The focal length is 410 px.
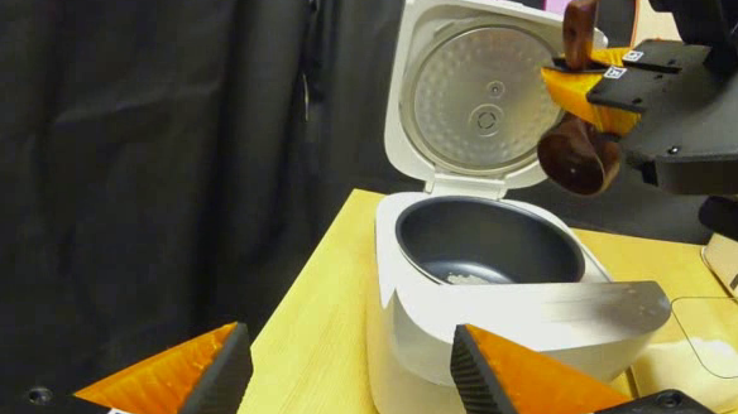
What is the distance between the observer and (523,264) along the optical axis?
0.453 m

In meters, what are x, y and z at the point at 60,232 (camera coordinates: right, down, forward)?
(-0.369, 0.049, 0.382)

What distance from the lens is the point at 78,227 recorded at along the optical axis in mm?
408

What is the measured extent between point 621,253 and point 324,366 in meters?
0.594

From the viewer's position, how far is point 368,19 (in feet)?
2.431

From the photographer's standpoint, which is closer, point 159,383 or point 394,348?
point 159,383

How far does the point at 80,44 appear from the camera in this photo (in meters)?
0.330

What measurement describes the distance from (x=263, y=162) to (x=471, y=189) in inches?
17.75

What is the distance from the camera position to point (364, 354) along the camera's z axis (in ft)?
1.335

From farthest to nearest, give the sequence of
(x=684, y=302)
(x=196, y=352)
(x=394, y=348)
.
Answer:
(x=684, y=302) → (x=394, y=348) → (x=196, y=352)

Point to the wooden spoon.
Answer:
[578, 139]

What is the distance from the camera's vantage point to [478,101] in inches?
16.07

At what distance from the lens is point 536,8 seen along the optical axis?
66.7 cm

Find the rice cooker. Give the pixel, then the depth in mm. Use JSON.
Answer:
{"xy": [435, 328], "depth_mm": 223}

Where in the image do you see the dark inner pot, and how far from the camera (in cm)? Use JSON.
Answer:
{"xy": [487, 241], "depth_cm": 47.7}

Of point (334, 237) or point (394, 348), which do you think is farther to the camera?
point (334, 237)

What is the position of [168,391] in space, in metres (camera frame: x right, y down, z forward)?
(-0.054, 0.061, 0.092)

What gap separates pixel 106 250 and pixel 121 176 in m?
0.118

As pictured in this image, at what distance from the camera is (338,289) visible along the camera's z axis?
50.4cm

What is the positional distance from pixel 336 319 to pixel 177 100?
39.5cm
